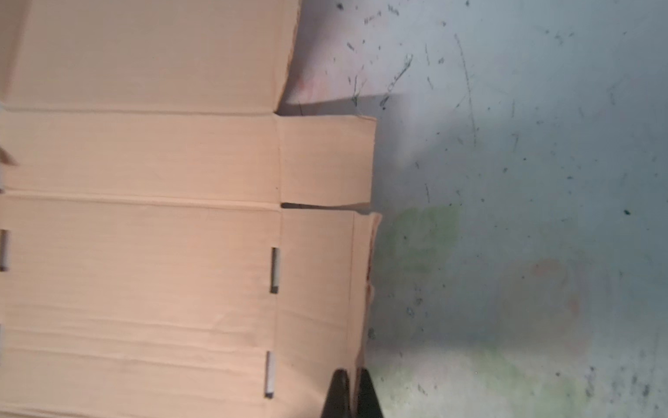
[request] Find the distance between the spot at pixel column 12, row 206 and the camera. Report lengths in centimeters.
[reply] About 15.6 centimeters.
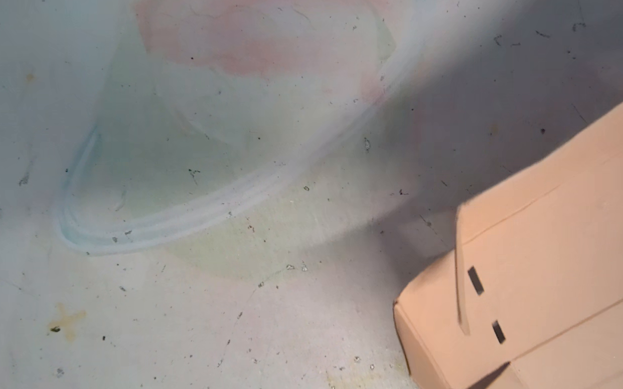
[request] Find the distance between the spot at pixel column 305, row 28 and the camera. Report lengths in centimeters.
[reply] About 22.7 centimeters.
